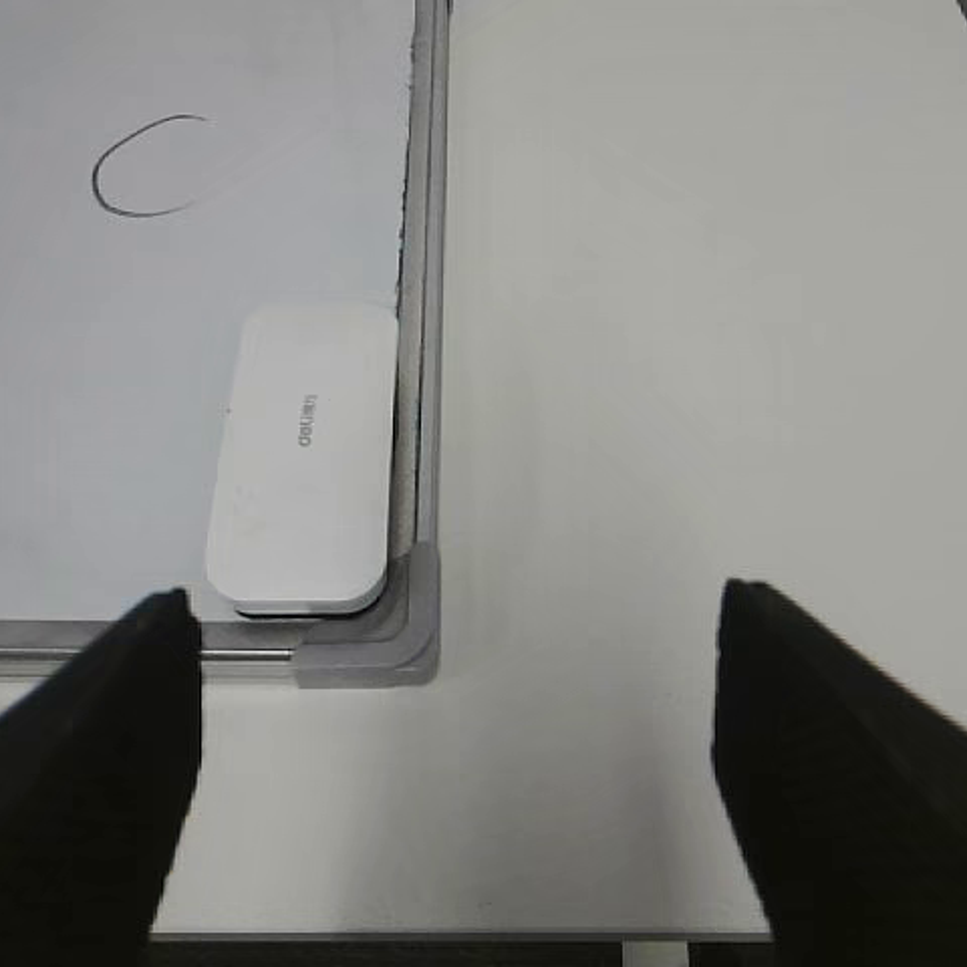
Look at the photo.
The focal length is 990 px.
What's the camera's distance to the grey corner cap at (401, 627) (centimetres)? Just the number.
32.7
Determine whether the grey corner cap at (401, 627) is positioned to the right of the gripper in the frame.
Nope
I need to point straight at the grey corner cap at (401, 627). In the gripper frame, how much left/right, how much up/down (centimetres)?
left 1.5, then down 11.6
